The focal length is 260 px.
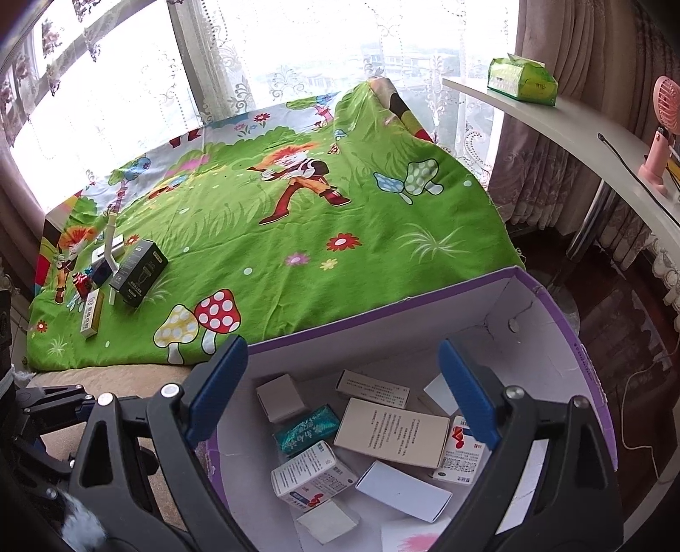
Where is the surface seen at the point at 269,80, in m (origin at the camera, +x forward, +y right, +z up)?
(0.542, -0.197, 0.481)

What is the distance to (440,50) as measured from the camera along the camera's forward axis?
0.47 meters

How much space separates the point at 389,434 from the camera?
19.2 centimetres

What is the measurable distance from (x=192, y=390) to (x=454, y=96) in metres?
0.76

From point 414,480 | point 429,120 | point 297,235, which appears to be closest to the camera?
point 414,480

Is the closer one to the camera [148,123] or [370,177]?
[370,177]

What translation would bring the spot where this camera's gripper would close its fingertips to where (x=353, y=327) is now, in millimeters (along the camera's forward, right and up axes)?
(83, 6, -16)

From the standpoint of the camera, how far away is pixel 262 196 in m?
0.37

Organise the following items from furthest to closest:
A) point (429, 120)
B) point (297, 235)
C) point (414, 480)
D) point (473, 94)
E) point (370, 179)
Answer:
point (429, 120) > point (473, 94) > point (370, 179) > point (297, 235) > point (414, 480)

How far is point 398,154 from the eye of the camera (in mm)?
348

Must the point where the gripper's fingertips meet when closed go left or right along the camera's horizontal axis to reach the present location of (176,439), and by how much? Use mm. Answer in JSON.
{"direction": "left", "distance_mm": 45}

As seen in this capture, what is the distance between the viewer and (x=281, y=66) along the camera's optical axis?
0.52 meters

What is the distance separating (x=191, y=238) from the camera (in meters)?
0.33

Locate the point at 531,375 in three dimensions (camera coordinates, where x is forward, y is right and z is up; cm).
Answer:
(21.3, 20.5, -12.2)

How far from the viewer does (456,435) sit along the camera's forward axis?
188mm

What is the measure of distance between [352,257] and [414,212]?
0.09 metres

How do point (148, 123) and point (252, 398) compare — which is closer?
point (252, 398)

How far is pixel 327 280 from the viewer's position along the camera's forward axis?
24.3 cm

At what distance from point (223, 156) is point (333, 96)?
0.32 meters

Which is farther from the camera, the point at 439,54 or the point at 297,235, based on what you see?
the point at 439,54

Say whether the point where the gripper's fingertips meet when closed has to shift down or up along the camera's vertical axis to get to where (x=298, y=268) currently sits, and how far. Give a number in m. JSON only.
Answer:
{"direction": "up", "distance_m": 0.032}

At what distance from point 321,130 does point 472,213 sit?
382 mm

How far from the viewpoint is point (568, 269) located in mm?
585

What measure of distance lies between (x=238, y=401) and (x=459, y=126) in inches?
34.34

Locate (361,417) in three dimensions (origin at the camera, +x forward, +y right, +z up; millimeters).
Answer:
(207, 15, -139)

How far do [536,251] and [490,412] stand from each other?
1.19 meters

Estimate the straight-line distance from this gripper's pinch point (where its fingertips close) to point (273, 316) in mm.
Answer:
116
